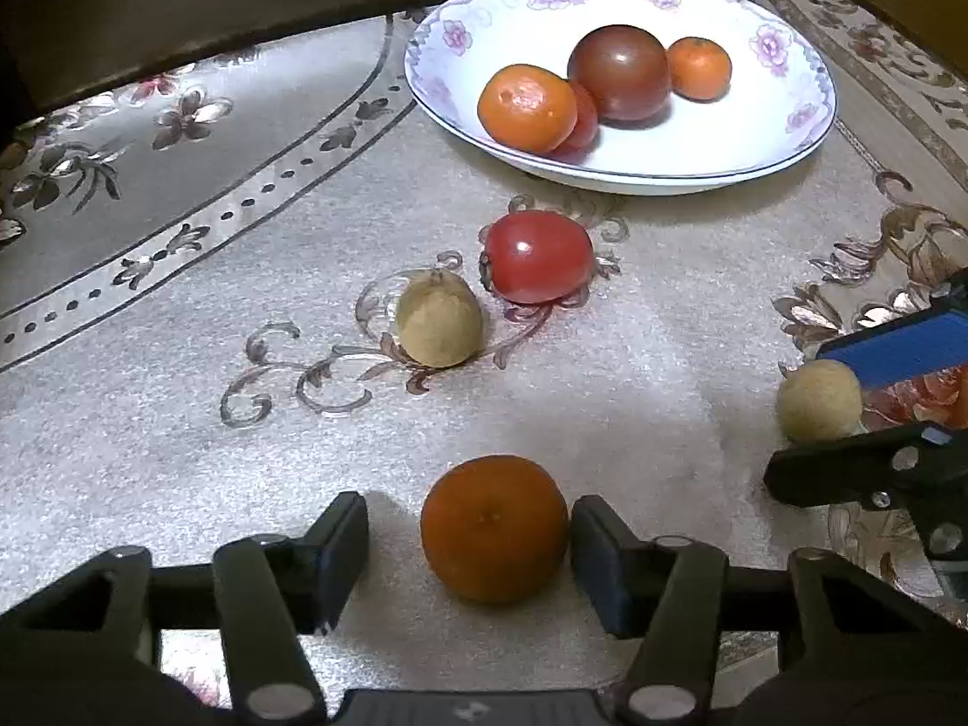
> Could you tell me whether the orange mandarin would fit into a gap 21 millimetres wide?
No
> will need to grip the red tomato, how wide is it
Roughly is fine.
Close to 34 millimetres.
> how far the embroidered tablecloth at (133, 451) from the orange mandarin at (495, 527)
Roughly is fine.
Around 116 millimetres, point to point.
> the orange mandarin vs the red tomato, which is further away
Farther: the red tomato
